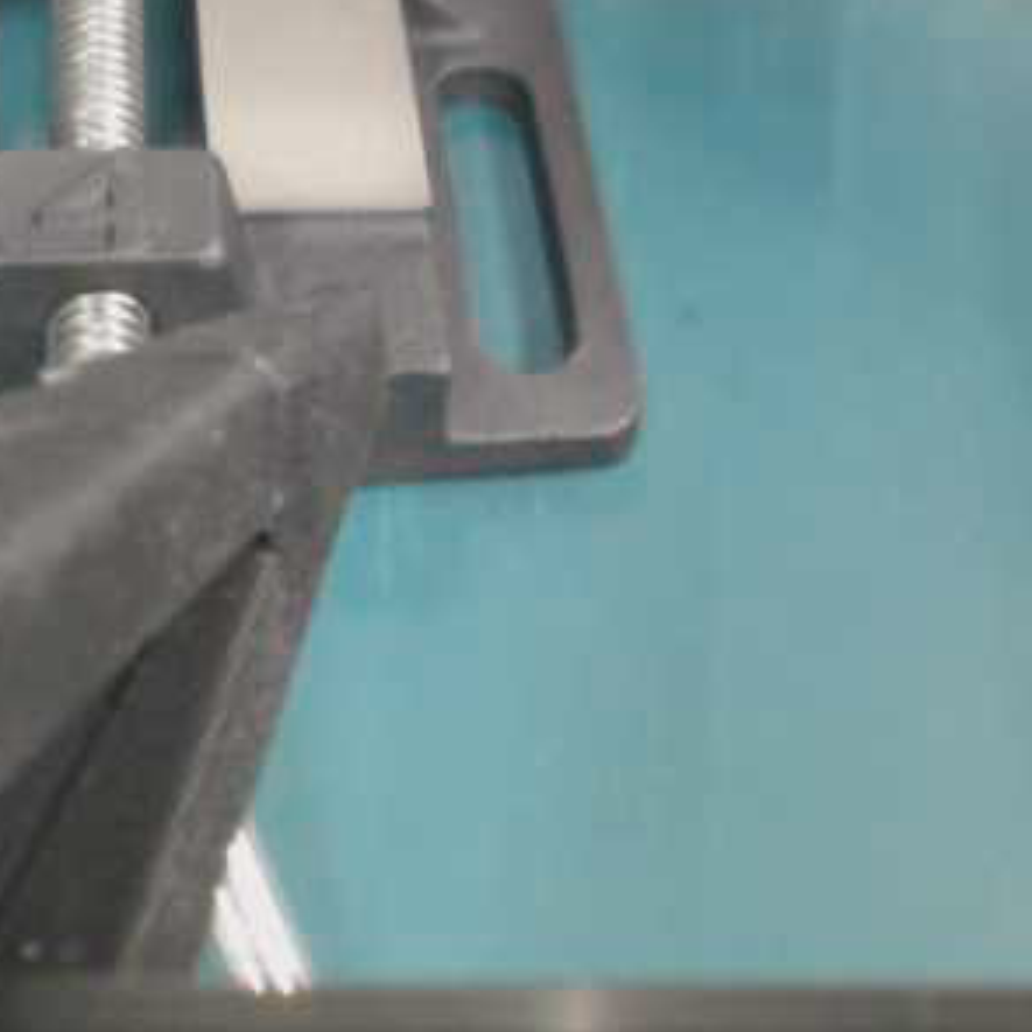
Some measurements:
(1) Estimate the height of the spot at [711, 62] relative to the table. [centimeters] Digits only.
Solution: 0
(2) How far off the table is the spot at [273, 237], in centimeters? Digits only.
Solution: 3
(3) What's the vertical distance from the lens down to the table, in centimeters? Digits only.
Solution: 27
